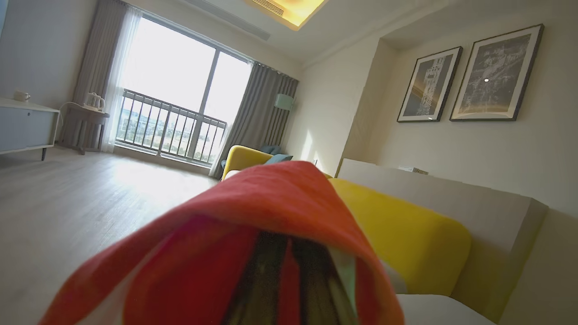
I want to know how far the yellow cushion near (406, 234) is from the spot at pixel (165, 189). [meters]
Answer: Roughly 2.221m in a straight line.
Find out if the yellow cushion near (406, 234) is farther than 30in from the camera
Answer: yep
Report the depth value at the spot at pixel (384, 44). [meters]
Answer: Close to 2.219m.
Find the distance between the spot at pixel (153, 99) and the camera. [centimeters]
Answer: Around 329.6cm.
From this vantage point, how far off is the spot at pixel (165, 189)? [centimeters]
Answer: Around 230.3cm.
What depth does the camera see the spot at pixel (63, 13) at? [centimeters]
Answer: Roughly 214.2cm.
